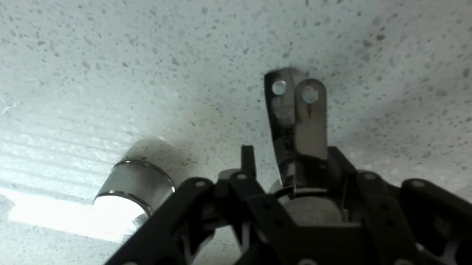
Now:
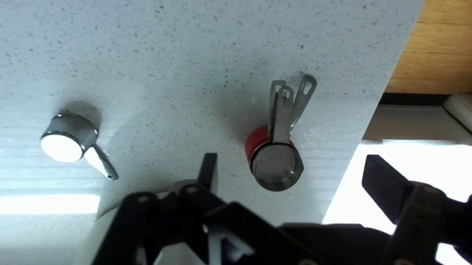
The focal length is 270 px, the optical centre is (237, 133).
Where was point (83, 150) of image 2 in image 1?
hidden
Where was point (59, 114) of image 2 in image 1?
[131, 160]
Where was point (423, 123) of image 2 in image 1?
out of view
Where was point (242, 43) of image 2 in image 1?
out of view
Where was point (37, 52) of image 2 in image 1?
[132, 70]
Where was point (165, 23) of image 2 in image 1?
[364, 64]
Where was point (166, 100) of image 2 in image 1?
hidden
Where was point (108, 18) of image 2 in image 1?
[272, 39]
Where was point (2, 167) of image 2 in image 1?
[29, 205]
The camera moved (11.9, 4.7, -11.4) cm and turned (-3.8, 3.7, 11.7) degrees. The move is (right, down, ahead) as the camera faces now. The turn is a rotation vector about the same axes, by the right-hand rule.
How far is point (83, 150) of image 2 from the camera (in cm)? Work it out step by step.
In image 1: hidden, so can't triangulate
Depth: about 31.4 cm
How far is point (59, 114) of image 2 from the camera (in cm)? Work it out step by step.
In image 1: (131, 160)
Lens distortion: small
Corrected for the turn = (131, 160) rotated by (3.8, -3.7, -11.7) degrees = (117, 166)
Parallax in x = 117 - 59 = 58 px
Pixels from centre = 117 - 237 = -120 px
Depth = (focal length * move right - pixels from centre * move ahead) / parallax = (270 * 11.9 - (-120) * (-11.4)) / 58 = (3213 - 1368) / 58 = 1845 / 58 = 31.8 cm
